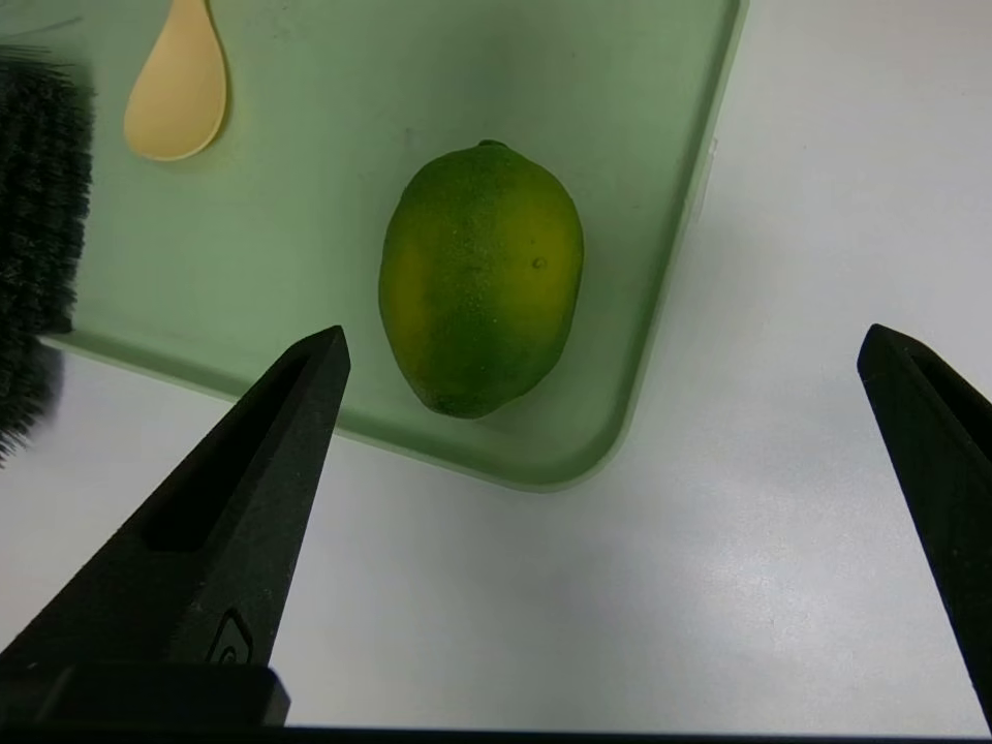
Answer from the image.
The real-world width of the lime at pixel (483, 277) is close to 5.8 cm.
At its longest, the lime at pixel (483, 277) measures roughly 8.2 cm.
